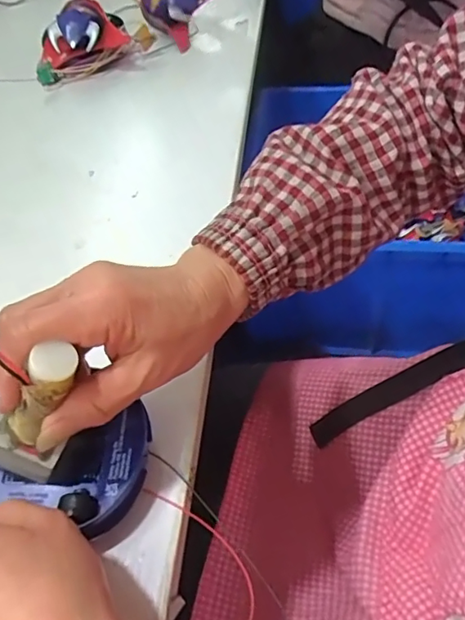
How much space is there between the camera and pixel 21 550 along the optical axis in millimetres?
209

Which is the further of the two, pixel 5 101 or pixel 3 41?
pixel 3 41

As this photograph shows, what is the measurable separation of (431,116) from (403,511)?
12.18 inches

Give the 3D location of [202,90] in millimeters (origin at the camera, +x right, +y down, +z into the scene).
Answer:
(-40, -292, 694)

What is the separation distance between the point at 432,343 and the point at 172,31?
0.561m

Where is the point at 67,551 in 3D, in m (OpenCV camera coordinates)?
(-0.067, 0.097, 0.213)

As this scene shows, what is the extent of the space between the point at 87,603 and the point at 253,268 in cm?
17.1

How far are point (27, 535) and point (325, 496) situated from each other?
0.364m

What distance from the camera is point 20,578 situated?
0.654 ft

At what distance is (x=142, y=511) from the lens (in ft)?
0.969

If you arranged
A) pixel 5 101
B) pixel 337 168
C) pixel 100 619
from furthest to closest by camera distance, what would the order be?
pixel 5 101
pixel 337 168
pixel 100 619

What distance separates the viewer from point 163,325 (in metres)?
0.253

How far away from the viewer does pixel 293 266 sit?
0.999ft

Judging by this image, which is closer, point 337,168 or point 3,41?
point 337,168

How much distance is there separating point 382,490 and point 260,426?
0.151 meters

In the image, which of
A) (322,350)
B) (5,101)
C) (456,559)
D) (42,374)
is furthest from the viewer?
(322,350)

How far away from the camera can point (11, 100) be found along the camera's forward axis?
600mm

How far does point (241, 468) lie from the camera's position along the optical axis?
54.7 cm

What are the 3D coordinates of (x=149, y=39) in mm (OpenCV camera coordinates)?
(-107, -349, 672)

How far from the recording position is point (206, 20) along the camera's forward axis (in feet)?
2.402

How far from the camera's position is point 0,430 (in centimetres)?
27.3

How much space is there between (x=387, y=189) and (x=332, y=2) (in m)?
0.834

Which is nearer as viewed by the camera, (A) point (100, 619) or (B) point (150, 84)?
(A) point (100, 619)
